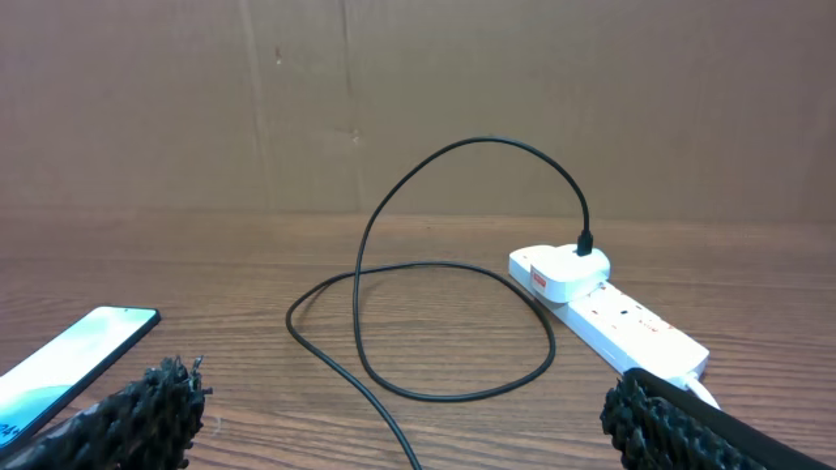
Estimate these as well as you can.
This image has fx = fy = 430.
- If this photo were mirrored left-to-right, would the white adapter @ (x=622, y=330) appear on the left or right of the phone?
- Left.
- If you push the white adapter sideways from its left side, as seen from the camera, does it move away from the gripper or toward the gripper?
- Away from the gripper.
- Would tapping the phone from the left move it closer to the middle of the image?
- Yes.
